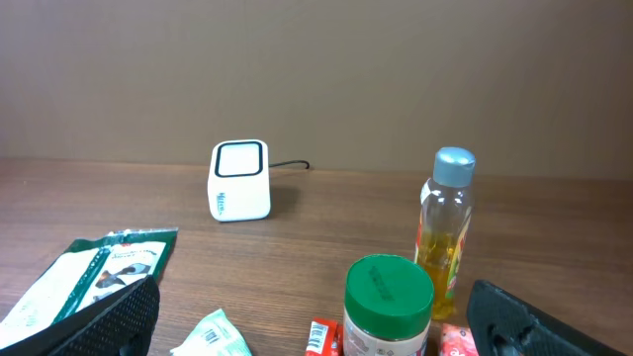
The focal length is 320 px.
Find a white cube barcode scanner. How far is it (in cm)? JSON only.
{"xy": [238, 184], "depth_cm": 45.0}
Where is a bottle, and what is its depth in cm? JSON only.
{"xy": [445, 197], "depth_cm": 27.6}
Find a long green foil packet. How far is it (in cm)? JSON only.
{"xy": [102, 265], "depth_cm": 36.7}
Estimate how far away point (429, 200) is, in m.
0.284
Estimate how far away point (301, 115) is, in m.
0.600
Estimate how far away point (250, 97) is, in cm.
59.8
